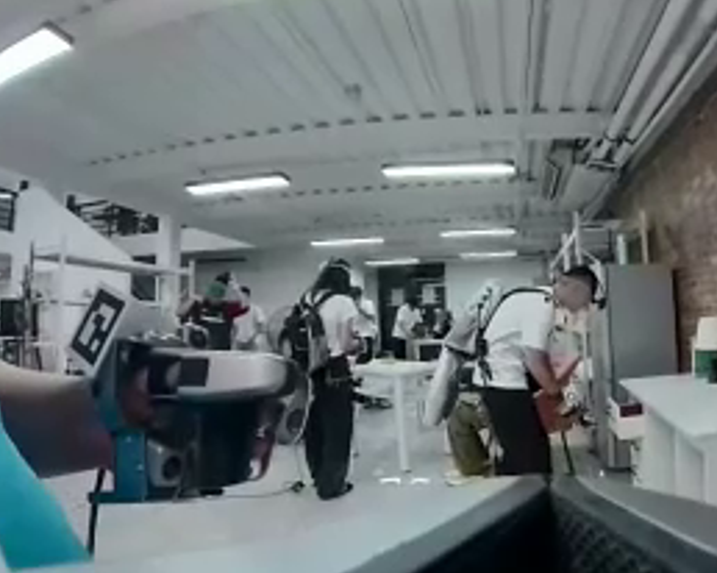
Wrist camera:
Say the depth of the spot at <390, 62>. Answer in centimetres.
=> 284.4 centimetres
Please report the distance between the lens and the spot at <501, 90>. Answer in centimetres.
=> 299.5 centimetres
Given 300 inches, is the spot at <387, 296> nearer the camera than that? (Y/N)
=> Y
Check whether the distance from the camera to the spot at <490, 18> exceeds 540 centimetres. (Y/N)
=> N
